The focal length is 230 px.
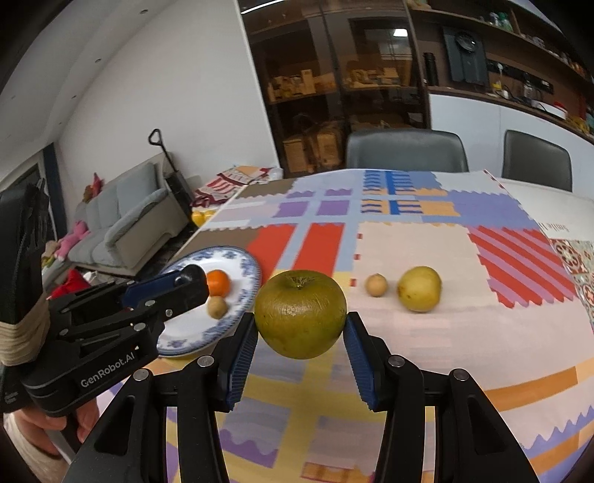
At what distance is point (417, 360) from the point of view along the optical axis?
0.180 metres

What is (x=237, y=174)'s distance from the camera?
1.488 m

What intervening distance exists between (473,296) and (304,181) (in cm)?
49.8

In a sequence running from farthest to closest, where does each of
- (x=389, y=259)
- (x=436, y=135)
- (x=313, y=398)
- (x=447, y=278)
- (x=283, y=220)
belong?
1. (x=436, y=135)
2. (x=283, y=220)
3. (x=389, y=259)
4. (x=447, y=278)
5. (x=313, y=398)

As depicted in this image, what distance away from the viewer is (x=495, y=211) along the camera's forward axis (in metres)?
0.328

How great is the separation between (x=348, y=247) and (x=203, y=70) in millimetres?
1798

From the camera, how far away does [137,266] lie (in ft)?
5.134

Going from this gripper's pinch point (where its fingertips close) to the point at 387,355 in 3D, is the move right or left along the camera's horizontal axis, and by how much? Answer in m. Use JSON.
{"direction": "right", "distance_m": 0.034}

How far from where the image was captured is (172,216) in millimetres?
1862

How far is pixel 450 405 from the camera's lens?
5.2 cm

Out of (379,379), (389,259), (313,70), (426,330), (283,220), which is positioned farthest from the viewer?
(313,70)

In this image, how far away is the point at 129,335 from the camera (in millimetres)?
81

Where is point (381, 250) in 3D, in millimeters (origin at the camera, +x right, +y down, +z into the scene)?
(116, -9, 317)

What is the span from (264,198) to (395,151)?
0.388 metres

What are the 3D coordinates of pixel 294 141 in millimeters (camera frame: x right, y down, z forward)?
(-36, -666, 1218)

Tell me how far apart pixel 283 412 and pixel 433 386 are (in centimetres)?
15.4

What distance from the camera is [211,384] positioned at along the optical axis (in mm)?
71

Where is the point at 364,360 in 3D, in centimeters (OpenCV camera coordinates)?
(2.5, 4.1, 8.1)

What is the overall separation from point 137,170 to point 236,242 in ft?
7.045

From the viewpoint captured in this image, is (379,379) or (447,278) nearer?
(379,379)

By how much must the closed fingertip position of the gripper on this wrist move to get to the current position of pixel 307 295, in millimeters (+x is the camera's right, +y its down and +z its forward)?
(2, -18, -22)

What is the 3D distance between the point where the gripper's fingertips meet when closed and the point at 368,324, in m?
0.127

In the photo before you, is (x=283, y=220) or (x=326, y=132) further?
(x=326, y=132)

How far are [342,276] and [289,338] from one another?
0.198 meters

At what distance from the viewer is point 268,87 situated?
3.299 feet

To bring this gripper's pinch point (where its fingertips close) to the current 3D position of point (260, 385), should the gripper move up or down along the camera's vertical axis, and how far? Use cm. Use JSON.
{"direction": "down", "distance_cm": 8.9}

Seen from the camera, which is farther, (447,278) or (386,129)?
(386,129)
